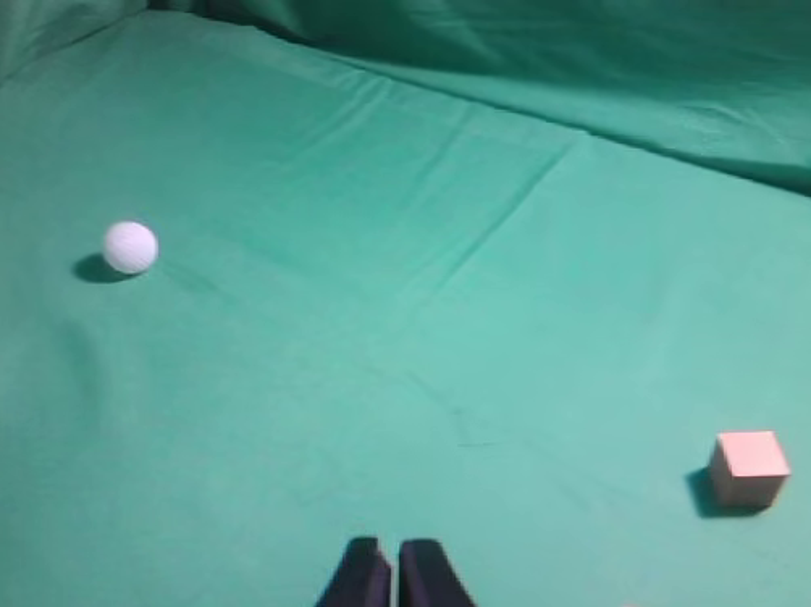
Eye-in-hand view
the ball - width (millimetres)	40
depth at the ball (millimetres)	615
